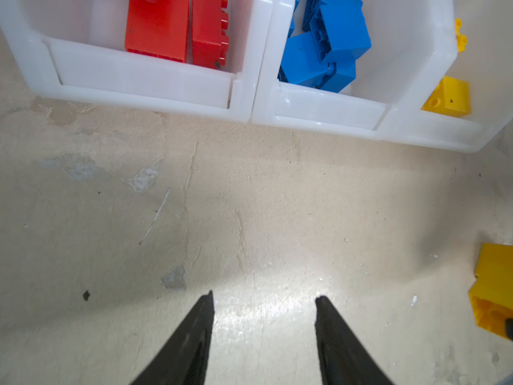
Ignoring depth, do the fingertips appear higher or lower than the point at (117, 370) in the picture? In the picture, the fingertips appear higher than the point at (117, 370).
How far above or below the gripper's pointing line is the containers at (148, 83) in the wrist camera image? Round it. That's 8 cm up, gripper frame.
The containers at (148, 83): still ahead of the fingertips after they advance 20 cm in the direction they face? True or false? False.
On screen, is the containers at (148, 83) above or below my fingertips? In the 2D image, the containers at (148, 83) is above the fingertips.
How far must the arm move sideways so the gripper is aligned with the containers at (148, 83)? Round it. Just about 7 cm to the left.
